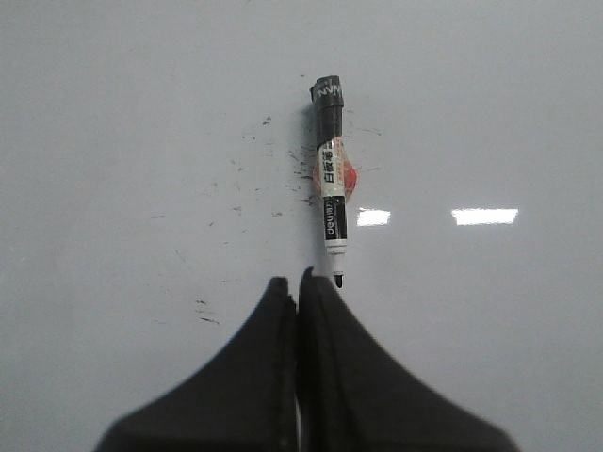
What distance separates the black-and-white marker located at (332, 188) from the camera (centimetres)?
Maybe 29.8 centimetres.
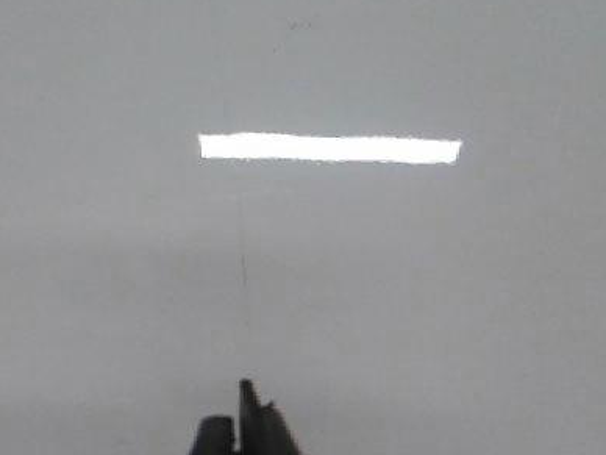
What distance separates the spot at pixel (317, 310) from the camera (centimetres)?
Maybe 30.7 centimetres.
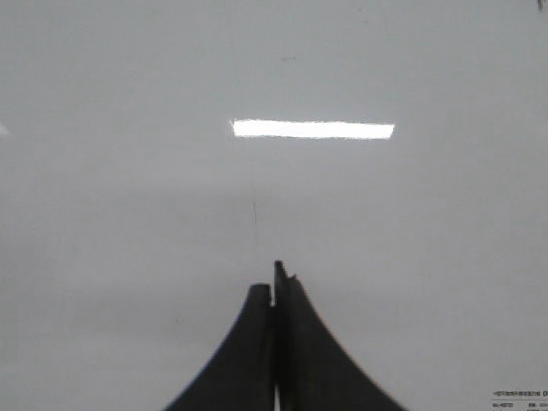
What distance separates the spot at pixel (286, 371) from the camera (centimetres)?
Maybe 8.5 centimetres.
